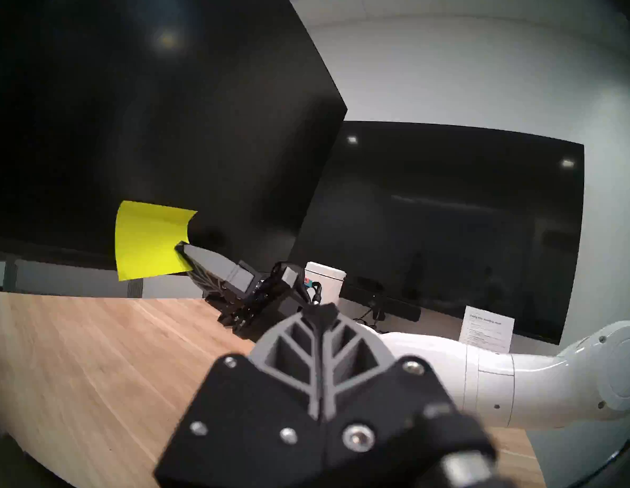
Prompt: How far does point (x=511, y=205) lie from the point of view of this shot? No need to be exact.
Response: about 106 centimetres

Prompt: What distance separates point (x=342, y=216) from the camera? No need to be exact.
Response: about 143 centimetres

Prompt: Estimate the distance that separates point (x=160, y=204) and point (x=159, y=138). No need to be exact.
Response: about 6 centimetres

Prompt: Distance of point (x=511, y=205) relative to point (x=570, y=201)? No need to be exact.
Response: about 28 centimetres

